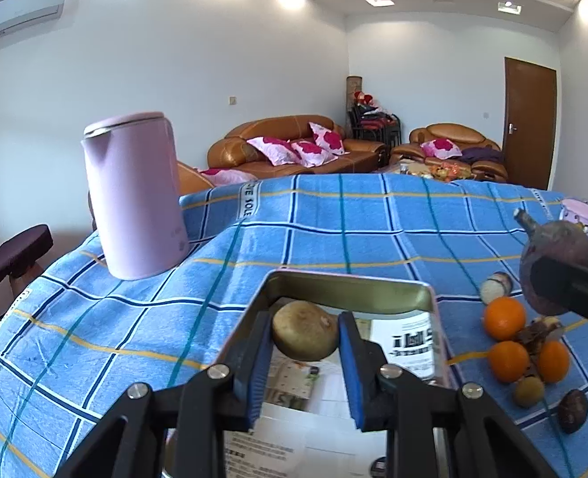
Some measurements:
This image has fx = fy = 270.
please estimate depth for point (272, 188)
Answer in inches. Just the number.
18.0
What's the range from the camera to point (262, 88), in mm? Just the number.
2735
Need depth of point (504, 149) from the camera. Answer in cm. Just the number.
297.5
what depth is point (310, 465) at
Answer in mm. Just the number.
127
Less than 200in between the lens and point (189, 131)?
Yep
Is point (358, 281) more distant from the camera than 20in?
Nope
